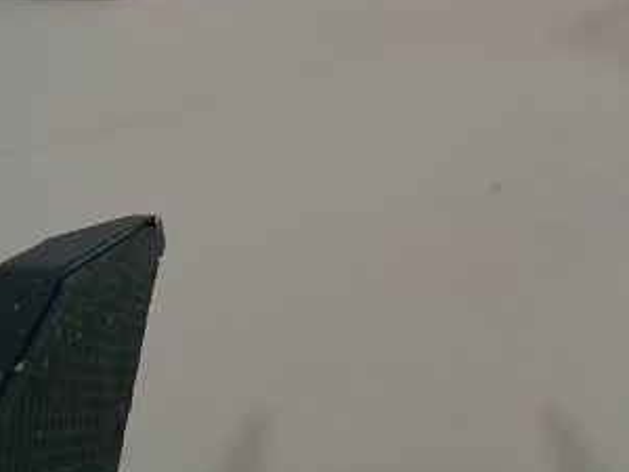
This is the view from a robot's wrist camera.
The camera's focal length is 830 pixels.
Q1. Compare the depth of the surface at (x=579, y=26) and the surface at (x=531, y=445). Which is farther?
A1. the surface at (x=579, y=26)

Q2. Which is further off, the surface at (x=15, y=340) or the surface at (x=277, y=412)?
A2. the surface at (x=277, y=412)

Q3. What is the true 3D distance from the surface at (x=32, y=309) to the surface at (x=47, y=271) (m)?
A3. around 0.006 m

